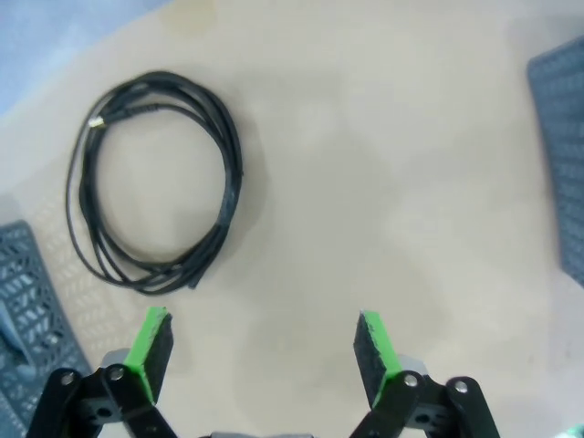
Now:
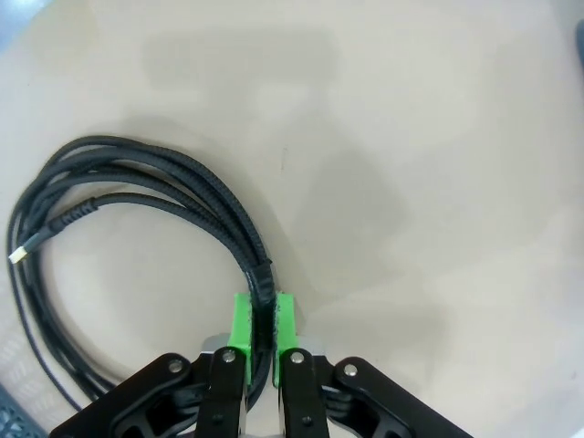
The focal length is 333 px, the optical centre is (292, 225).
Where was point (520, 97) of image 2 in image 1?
[471, 103]
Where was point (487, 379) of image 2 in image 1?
[443, 322]
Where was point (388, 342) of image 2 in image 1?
[364, 257]
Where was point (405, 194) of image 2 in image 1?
[385, 150]
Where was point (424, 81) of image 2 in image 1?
[404, 85]
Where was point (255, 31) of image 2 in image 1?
[312, 42]
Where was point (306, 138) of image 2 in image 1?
[329, 105]
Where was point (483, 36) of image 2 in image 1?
[448, 62]
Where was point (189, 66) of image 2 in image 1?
[271, 54]
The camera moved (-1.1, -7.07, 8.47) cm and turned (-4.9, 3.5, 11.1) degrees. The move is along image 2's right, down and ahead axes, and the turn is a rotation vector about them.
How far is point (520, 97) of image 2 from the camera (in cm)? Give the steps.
Match in image 1: (471, 103)
Lens distortion: too large to triangulate
Depth ≈ 12.7 cm
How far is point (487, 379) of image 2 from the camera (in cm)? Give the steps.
Match in image 1: (443, 322)
Lens distortion: too large to triangulate
Depth ≈ 18.6 cm
